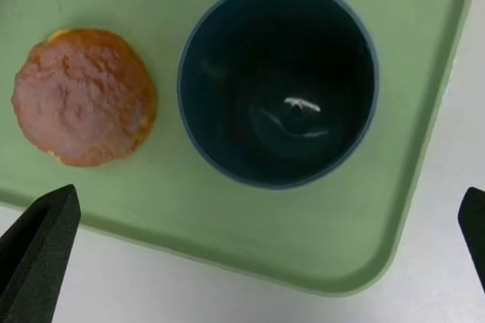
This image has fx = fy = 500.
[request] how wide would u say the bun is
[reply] 2.9 in
